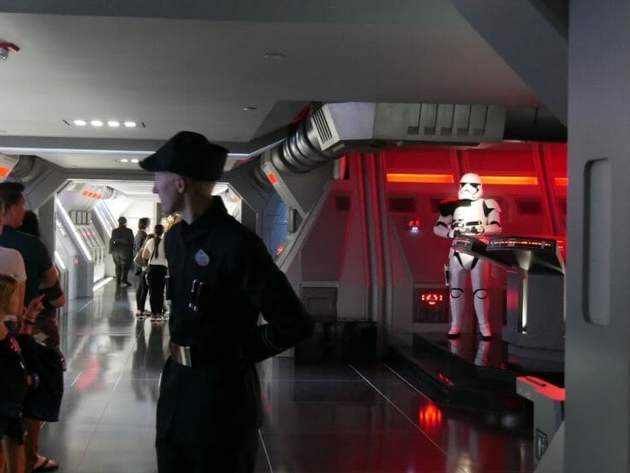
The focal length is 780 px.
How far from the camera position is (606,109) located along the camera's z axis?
83.4 inches

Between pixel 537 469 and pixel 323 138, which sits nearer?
pixel 537 469

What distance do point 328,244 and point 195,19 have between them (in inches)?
288

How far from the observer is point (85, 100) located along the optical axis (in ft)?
25.1

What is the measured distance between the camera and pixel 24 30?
194 inches

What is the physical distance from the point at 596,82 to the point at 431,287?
29.4 feet

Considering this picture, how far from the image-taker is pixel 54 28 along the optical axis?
4.85m

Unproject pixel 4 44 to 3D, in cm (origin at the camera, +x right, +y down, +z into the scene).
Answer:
(-215, -133, 526)

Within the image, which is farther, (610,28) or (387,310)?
(387,310)

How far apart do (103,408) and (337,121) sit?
157 inches

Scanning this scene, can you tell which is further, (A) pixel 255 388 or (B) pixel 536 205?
(B) pixel 536 205

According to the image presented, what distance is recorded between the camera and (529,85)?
112 inches

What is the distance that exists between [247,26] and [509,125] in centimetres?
508

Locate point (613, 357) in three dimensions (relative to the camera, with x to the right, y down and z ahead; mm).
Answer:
(777, 316, 2081)

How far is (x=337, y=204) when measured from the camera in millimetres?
11424

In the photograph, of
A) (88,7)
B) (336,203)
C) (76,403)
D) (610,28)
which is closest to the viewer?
(610,28)

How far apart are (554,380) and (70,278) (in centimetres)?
1169

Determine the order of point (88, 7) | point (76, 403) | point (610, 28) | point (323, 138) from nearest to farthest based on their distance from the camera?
point (610, 28) → point (88, 7) → point (76, 403) → point (323, 138)

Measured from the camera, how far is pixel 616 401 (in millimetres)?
2058

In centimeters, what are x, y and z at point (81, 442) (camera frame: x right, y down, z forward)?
(-184, 162, 607)

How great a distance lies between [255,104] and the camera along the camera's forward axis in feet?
25.3

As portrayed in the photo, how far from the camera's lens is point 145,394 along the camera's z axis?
7.82m

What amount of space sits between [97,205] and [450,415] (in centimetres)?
2271
